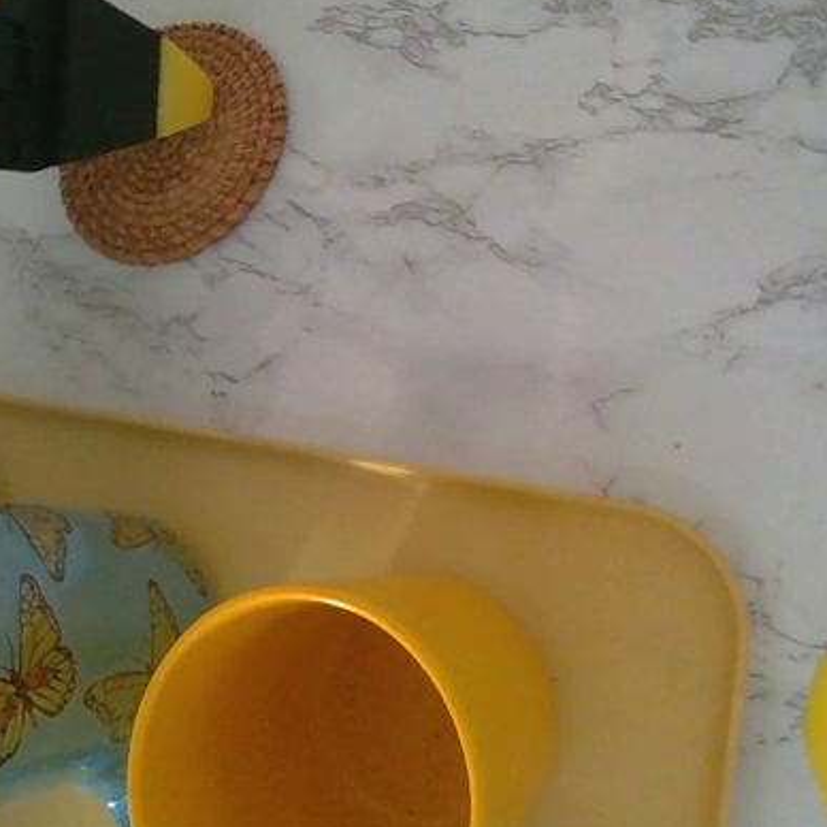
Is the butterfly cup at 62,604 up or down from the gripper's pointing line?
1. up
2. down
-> 2
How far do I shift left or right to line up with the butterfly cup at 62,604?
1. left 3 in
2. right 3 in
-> 1
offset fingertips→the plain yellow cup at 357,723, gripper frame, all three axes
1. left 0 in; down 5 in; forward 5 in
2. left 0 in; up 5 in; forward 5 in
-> 1
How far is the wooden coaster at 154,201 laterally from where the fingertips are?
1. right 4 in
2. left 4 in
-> 2
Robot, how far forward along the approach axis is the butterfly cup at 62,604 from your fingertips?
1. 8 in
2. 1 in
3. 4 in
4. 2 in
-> 3
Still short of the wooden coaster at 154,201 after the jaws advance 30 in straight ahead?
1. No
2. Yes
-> 1
